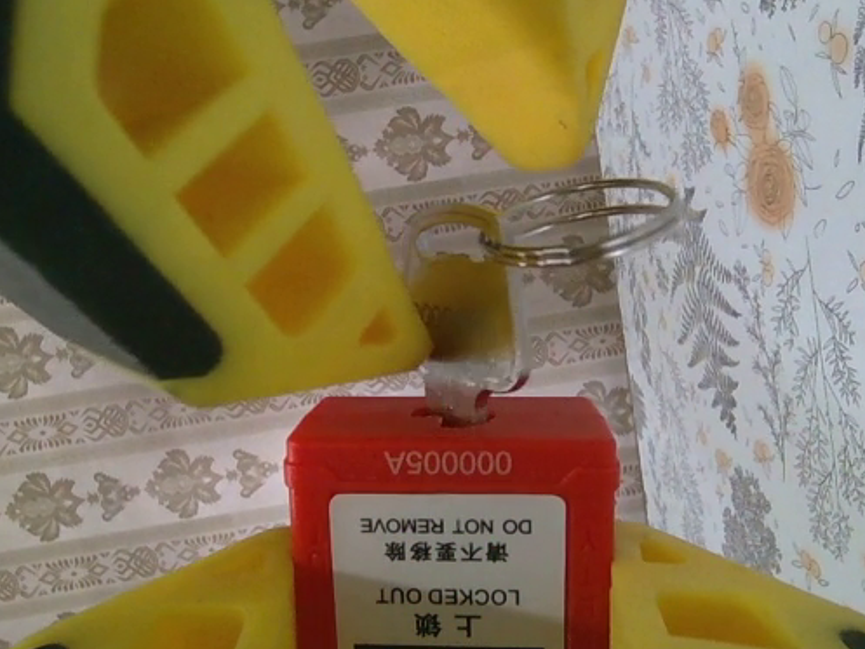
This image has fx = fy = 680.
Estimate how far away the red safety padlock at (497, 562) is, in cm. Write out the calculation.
Actual size ~ 3.7 cm
Opposite edges: (293, 562), (611, 562)
Size in pixels = 611 - 293 = 318 px
Distance from the camera = focal length * actual size / size in pixels = 680 * 3.7 / 318 = 7.9 cm
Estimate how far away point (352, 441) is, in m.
0.077
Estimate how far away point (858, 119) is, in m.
0.261
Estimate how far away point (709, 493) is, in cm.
47.1
